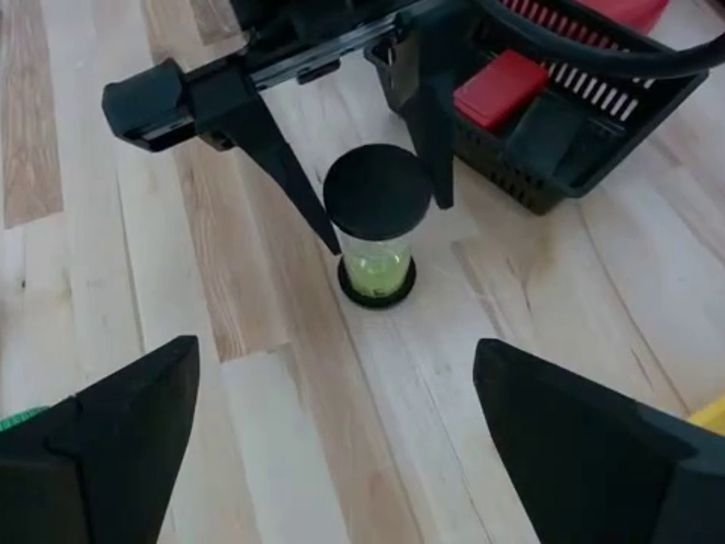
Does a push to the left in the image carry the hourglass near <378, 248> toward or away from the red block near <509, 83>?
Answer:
Away from
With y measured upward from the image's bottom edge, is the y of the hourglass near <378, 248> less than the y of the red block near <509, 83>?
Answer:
Yes
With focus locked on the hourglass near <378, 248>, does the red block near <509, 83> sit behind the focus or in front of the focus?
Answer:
Behind the focus
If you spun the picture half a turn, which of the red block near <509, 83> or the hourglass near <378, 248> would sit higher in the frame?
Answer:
The hourglass
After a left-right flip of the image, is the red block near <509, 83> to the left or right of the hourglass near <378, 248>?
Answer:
Left
